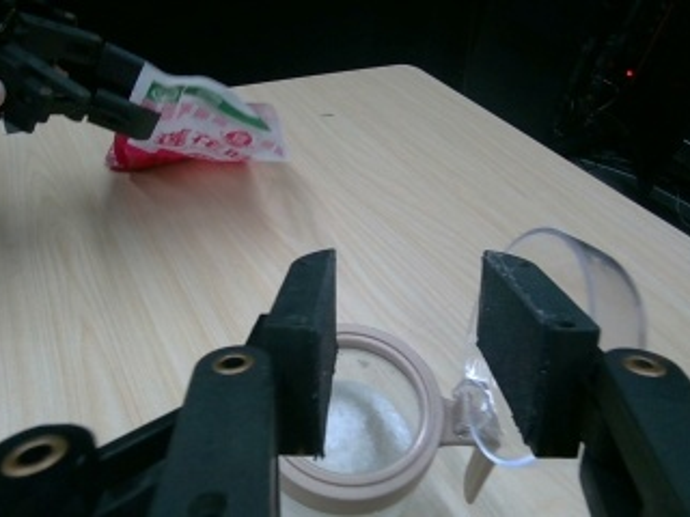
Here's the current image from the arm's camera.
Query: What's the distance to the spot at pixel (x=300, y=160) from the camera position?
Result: approx. 19.5in
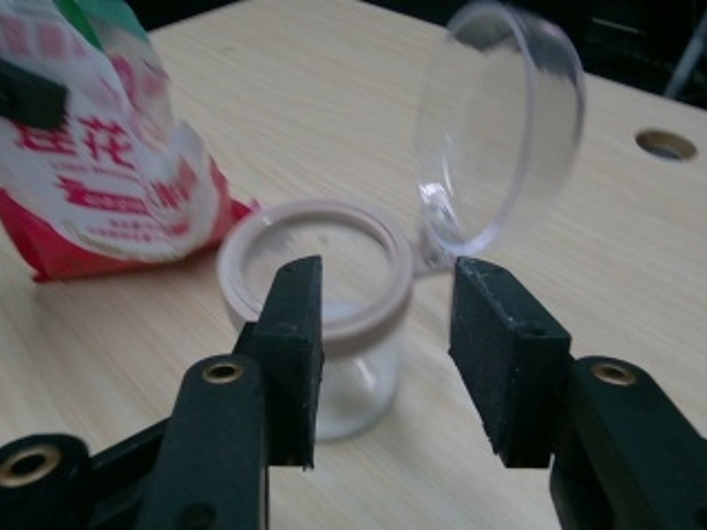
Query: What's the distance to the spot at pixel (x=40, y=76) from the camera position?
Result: approx. 7.4in
